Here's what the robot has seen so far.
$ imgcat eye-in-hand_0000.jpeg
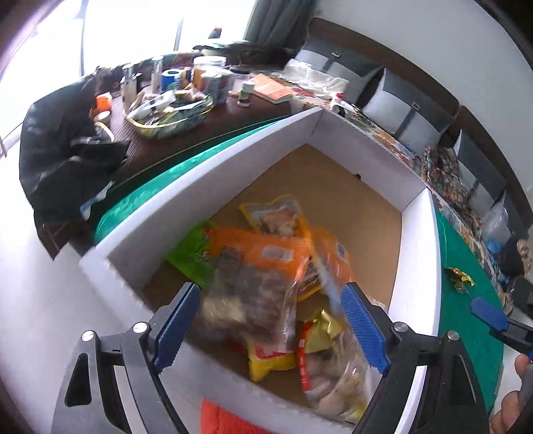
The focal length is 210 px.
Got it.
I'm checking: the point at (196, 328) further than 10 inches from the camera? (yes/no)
no
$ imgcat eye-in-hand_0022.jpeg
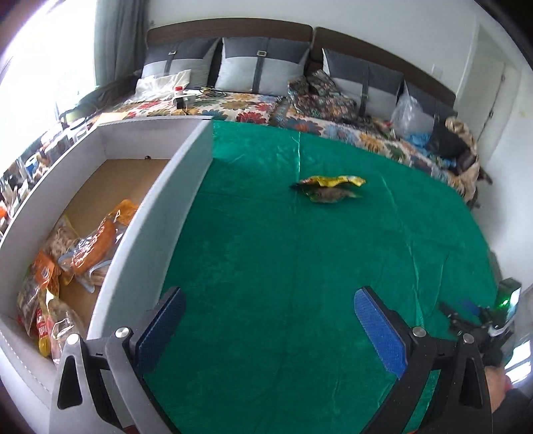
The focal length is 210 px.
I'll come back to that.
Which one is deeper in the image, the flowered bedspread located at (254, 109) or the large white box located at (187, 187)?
the flowered bedspread
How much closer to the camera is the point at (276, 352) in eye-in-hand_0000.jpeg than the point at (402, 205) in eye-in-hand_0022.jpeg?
10.0 inches
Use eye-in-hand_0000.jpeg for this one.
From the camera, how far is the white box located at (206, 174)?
about 7.5 inches
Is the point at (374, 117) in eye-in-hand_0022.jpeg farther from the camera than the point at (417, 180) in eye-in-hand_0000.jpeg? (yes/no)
yes
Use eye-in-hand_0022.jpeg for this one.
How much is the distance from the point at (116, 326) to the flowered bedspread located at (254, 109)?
about 39.0 inches
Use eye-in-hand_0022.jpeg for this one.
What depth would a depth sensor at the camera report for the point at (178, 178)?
about 10.1 inches
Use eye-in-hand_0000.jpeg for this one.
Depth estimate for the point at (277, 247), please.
about 8.7 inches
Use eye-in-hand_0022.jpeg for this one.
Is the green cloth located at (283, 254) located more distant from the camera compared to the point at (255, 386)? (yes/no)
yes
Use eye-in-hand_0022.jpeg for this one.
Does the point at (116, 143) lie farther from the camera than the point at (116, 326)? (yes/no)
yes
